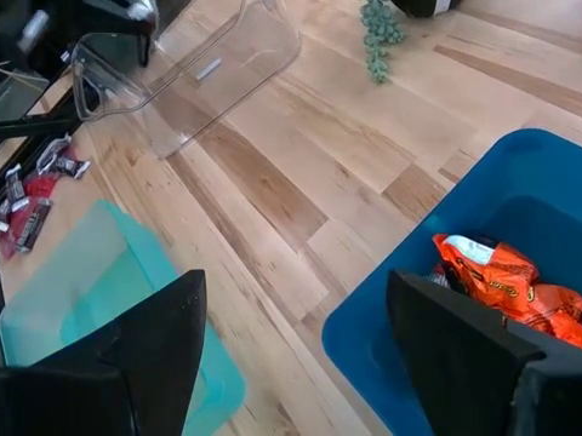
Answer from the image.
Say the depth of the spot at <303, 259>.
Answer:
Approximately 35.2 centimeters
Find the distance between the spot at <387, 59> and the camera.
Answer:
Approximately 39.2 centimeters
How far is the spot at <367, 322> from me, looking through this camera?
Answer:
Approximately 28.2 centimeters
